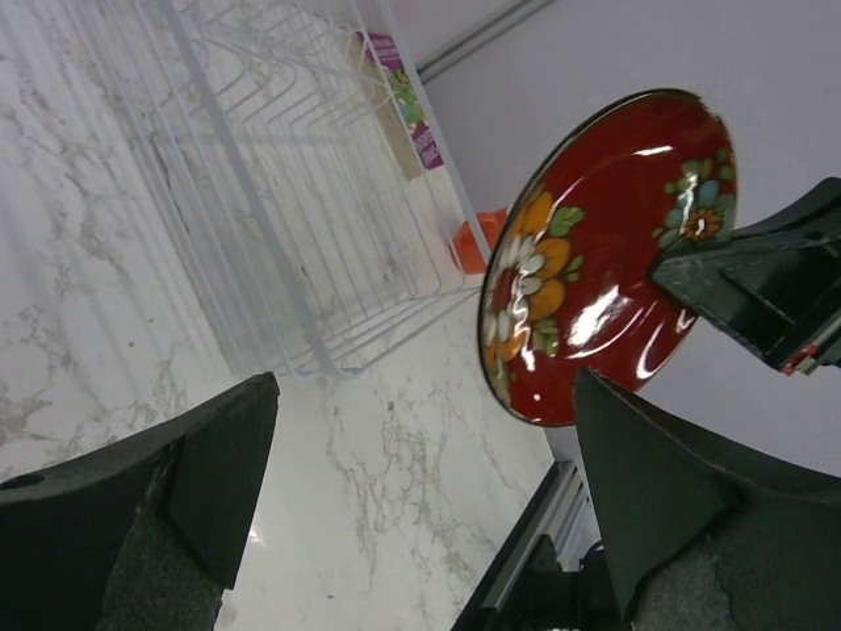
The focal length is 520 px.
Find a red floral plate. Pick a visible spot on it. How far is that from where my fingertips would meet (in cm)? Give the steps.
Where the fingertips would meet: pixel (422, 382), depth ≈ 14.9 cm
Red floral plate: pixel (637, 184), depth ≈ 22.7 cm
Ahead = object depth − fingertip depth = 22.7 − 14.9 = 7.8 cm
Right of the fingertips ≈ 9.5 cm
Down from the fingertips ≈ -7.7 cm
Total distance = √(ahead² + right² + down²) = √(7.8² + 9.5² + (-7.7)²) = 14.5 cm
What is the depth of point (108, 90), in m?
0.376
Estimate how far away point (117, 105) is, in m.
0.378
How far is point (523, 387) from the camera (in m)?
0.236
